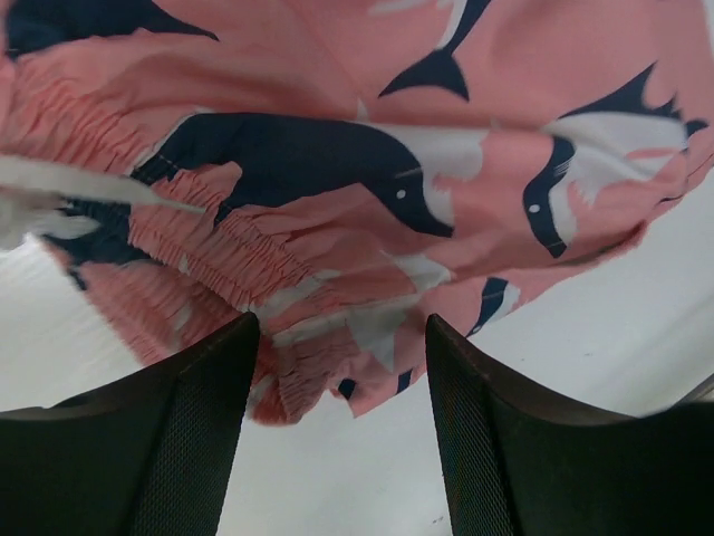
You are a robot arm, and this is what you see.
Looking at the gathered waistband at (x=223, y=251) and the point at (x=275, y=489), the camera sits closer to the gathered waistband at (x=223, y=251).
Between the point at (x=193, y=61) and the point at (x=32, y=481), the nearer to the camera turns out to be the point at (x=32, y=481).
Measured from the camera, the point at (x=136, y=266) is 142 millimeters away.
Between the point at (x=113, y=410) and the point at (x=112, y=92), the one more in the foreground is the point at (x=113, y=410).
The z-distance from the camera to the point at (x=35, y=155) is 121 millimeters.
